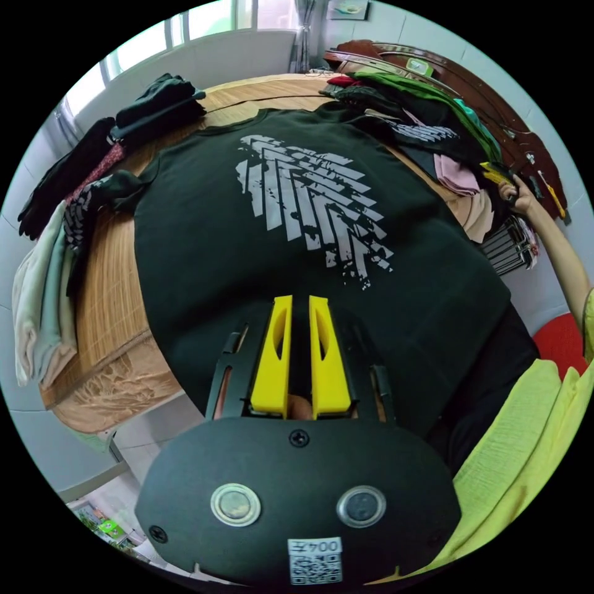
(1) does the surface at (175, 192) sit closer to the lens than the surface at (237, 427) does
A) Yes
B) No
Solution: B
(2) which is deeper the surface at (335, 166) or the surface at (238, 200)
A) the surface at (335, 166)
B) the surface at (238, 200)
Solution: A
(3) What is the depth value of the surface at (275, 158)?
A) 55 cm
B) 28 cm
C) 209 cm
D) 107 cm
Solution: B
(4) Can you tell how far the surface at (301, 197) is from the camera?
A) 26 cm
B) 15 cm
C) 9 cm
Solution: A
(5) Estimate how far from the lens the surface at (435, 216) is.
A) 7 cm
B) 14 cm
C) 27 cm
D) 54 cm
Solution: C
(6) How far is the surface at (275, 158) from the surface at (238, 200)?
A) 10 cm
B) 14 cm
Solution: B
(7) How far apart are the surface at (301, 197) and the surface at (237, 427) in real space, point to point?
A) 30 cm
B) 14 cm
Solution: A
